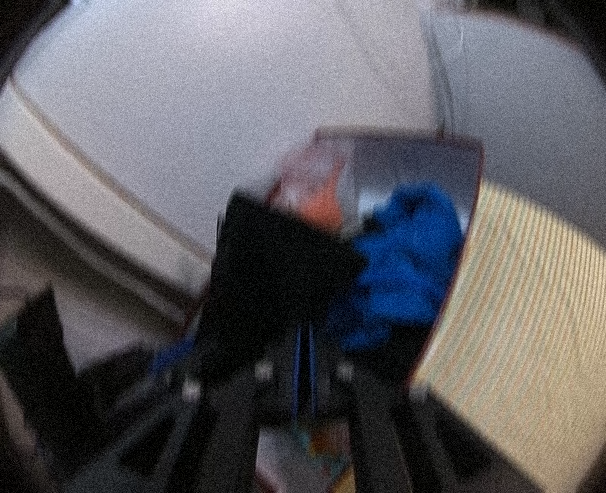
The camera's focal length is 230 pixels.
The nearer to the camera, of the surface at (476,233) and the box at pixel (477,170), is the box at pixel (477,170).
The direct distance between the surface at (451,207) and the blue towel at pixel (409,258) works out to 61 millimetres.
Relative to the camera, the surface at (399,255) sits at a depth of 152 millimetres.
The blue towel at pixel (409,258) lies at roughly 148 millimetres from the camera.
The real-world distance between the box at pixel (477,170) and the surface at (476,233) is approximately 97 millimetres.
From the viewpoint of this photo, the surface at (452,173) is 182 millimetres away.
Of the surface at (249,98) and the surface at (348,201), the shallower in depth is the surface at (249,98).
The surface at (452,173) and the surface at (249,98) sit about 206 millimetres from each other.
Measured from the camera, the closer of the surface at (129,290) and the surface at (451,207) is the surface at (451,207).
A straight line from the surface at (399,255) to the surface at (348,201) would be 124 millimetres long.
